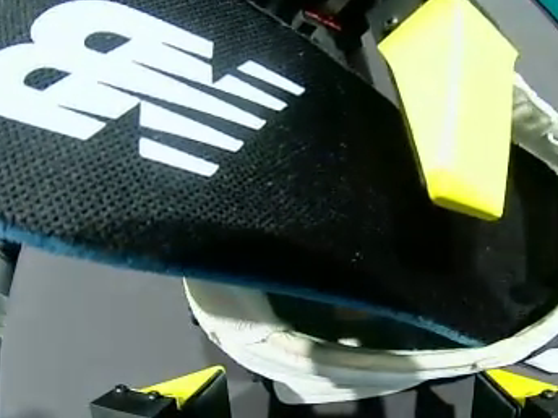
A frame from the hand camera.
**Question:** What's the distance between point (146, 384) and point (458, 123)?
A: 4 inches
B: 2 inches
C: 8 inches
D: 1 inch
**Answer:** C

**Question:** What's the distance between point (150, 290) and the black insole @ (232, 187)?
A: 14 inches
B: 8 inches
**Answer:** B

**Question:** What's the distance between point (83, 391) and point (260, 177)?
A: 6 inches
B: 9 inches
**Answer:** B

**Question:** What's the distance between point (313, 29) and point (132, 274)?
A: 14 inches
B: 8 inches
C: 26 inches
**Answer:** B

**Question:** I'd like the distance from the camera to point (146, 384).
A: 25 inches
B: 13 inches
C: 7 inches
D: 46 inches
**Answer:** C

